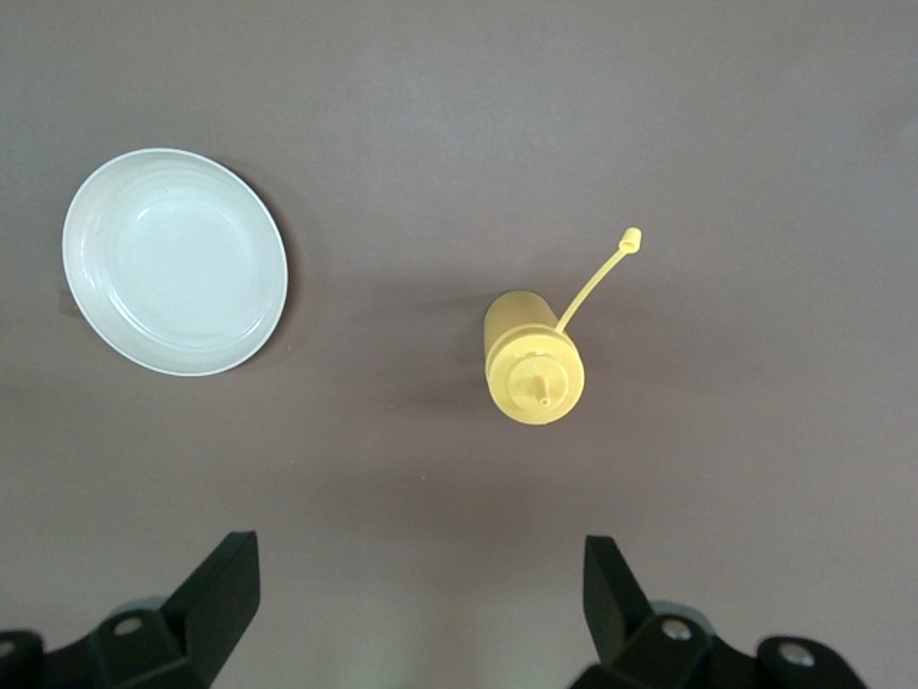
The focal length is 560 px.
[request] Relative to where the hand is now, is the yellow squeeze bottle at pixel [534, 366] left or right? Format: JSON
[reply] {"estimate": "right"}
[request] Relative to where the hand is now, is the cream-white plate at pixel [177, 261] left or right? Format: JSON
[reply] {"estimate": "left"}
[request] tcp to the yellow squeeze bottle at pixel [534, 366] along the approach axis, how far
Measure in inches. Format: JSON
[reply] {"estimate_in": 7.5}
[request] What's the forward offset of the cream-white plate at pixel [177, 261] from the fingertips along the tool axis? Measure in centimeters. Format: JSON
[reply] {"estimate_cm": 35.3}
